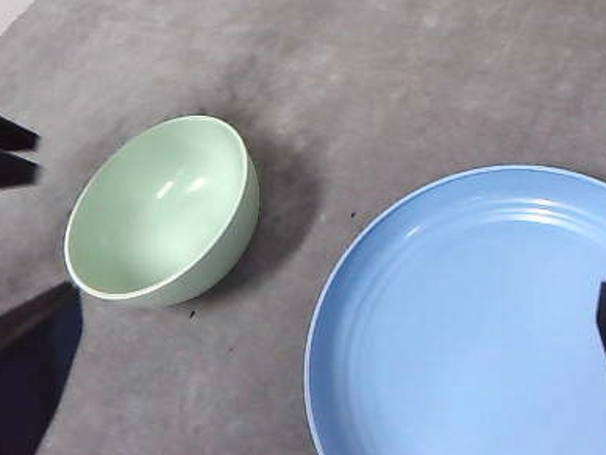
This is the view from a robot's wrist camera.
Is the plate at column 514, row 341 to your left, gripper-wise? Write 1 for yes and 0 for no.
0

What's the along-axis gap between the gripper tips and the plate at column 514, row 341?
189 millimeters ahead.

